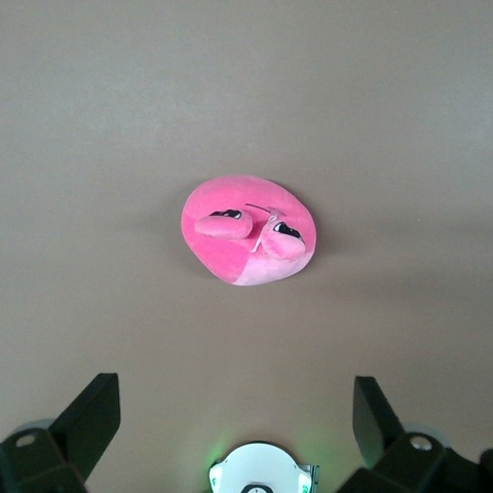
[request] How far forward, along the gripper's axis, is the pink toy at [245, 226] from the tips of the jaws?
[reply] 28.2 centimeters
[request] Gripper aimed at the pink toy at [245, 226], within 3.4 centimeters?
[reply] no
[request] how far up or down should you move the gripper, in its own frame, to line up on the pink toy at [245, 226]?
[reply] up by 6.5 centimeters
